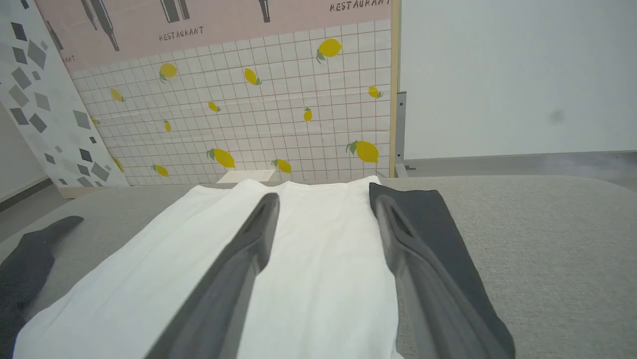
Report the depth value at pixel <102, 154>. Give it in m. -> I'd estimate 1.116 m.
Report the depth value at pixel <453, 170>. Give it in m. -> I'd estimate 1.049 m.
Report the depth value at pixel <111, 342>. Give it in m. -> I'd estimate 0.205 m.
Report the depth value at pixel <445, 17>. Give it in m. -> I'd estimate 0.793 m.
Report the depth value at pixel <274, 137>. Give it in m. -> I'd estimate 0.929 m.
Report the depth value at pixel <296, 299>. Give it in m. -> I'd estimate 0.219 m.
